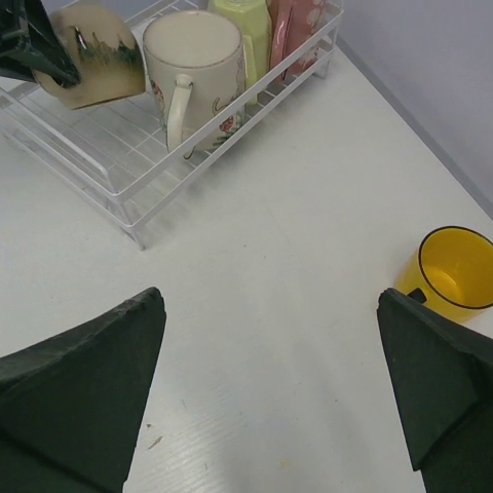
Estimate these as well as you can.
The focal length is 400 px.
- How far left/right must the TCP travel to sit in line with the pink mug located at (296,17)?
(a) left 1.0 inches
(b) right 1.0 inches
- (b) right 1.0 inches
- How far is the yellow mug located at (457,272) laterally from where the fingertips are?
(a) left 7.9 inches
(b) right 7.9 inches
- (b) right 7.9 inches
- how far forward along the gripper's axis is the yellow mug located at (457,272) relative to the finger tips
(a) 7.0 inches
(b) 13.1 inches
- (a) 7.0 inches
- Is the cup located at (193,46) at a distance of less than 30 inches from the tips of the gripper fingers?
(a) Yes
(b) No
- (a) Yes
